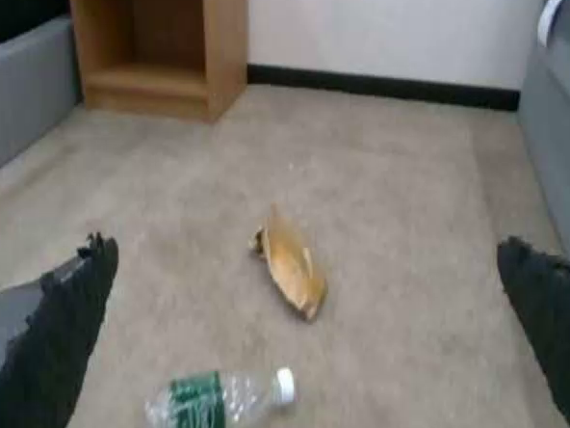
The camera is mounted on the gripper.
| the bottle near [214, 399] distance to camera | 511 millimetres |
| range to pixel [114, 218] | 916 millimetres |
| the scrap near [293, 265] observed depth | 739 millimetres |
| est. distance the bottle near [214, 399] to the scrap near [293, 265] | 263 millimetres |
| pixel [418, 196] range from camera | 1012 millimetres |
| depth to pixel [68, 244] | 845 millimetres |
